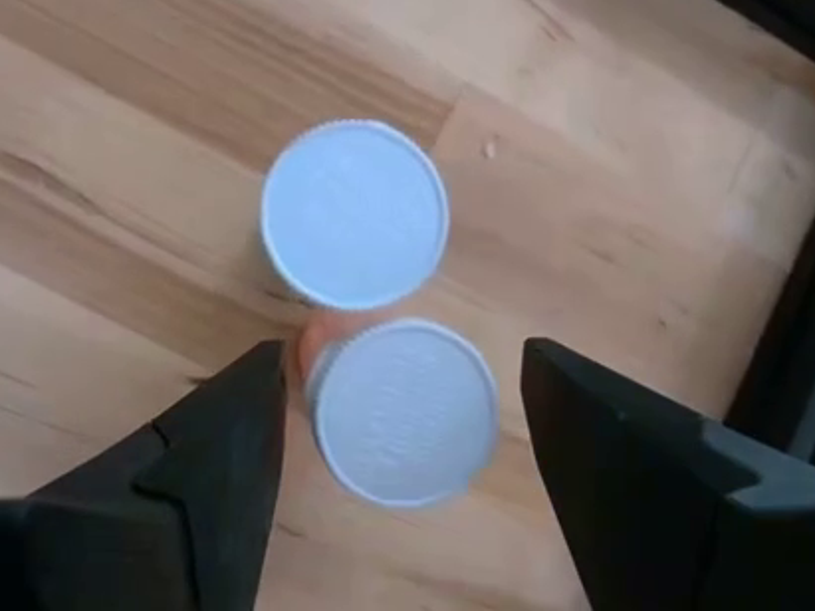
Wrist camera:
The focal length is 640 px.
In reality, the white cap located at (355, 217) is 2.5 centimetres wide.
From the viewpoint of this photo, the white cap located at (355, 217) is 8.6 centimetres away.
